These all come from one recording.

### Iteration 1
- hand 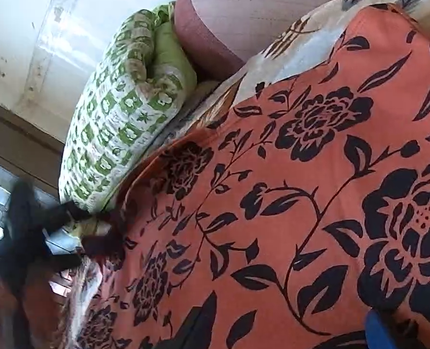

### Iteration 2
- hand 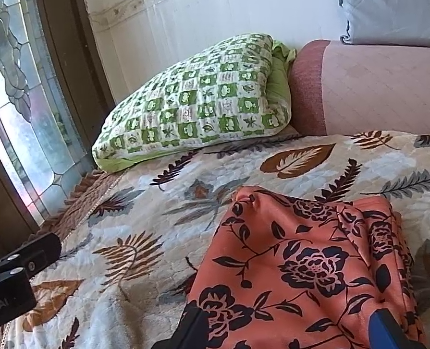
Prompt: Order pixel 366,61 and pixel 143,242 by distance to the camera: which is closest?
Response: Pixel 143,242

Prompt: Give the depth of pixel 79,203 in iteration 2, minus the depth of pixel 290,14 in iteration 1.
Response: 0.285 m

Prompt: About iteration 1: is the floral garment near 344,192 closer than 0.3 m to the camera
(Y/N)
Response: Y

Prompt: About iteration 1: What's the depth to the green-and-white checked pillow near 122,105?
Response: 0.510 m

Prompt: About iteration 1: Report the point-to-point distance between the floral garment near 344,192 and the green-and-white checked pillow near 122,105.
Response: 0.459 m

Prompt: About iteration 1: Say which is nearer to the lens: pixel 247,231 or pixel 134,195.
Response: Pixel 247,231

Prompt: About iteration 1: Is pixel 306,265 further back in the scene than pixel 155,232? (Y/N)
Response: N

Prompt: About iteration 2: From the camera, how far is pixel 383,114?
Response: 0.596 m

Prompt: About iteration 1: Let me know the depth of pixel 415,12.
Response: 0.203 m

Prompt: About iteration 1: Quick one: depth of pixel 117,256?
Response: 0.368 m

